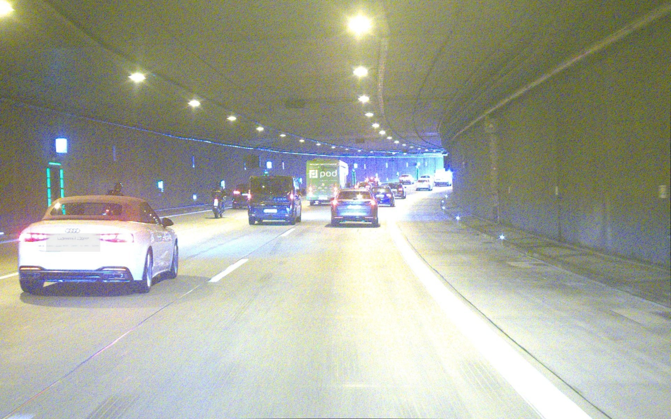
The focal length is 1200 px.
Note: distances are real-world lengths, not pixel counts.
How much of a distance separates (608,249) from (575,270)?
6.14ft

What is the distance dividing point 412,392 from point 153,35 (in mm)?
19640

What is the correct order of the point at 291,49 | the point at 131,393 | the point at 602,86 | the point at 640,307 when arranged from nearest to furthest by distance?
the point at 131,393 < the point at 640,307 < the point at 602,86 < the point at 291,49

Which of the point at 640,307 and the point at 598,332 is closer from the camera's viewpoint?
the point at 598,332

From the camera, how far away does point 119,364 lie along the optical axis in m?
10.5

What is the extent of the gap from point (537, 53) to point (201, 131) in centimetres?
4398

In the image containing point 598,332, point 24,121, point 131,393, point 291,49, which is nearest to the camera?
point 131,393

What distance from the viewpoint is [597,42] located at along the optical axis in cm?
2490

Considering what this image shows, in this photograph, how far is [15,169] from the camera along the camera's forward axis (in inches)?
1502

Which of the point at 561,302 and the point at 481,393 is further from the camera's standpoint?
the point at 561,302

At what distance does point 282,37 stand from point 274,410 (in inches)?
815

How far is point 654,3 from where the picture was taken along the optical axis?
65.9ft

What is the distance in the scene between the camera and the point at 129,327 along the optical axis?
43.2ft

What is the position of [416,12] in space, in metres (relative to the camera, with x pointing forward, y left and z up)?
(25.96, -1.81, 4.17)

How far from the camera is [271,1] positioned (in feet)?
81.9

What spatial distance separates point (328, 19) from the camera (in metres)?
26.6

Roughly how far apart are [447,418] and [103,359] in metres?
3.86

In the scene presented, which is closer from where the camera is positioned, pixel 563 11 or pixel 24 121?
pixel 563 11

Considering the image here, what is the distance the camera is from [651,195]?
20.7 metres

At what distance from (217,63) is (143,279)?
1843cm

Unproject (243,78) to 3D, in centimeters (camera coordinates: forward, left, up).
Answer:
(3857, 291, 406)

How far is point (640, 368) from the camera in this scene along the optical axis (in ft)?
34.2

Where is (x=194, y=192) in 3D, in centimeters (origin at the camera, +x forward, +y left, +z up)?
(7024, 816, 76)
